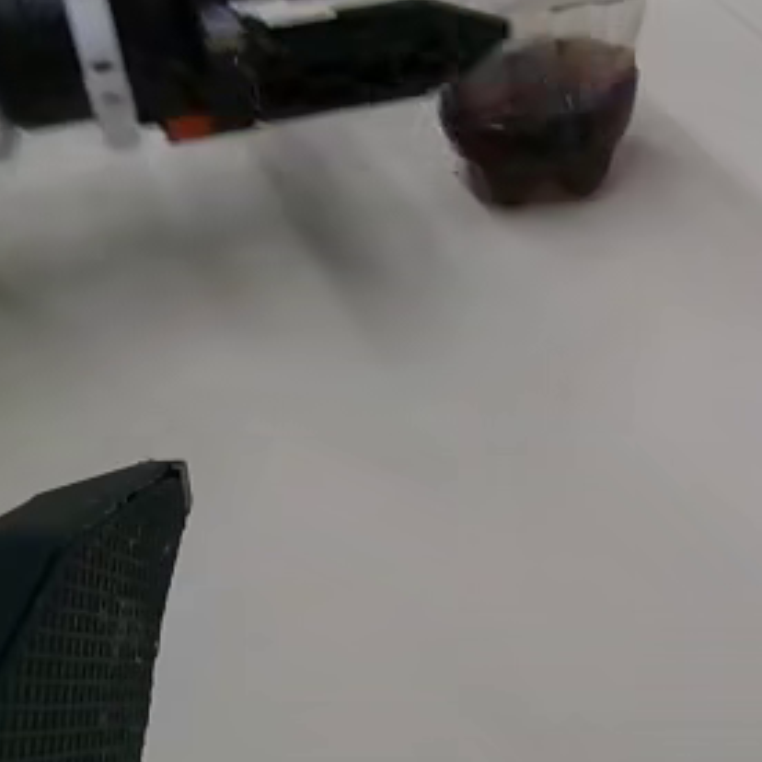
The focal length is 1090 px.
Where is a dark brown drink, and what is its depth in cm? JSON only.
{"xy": [534, 122], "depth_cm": 35.5}
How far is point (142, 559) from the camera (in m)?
0.091
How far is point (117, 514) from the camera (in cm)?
8.6
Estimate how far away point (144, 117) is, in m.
0.308
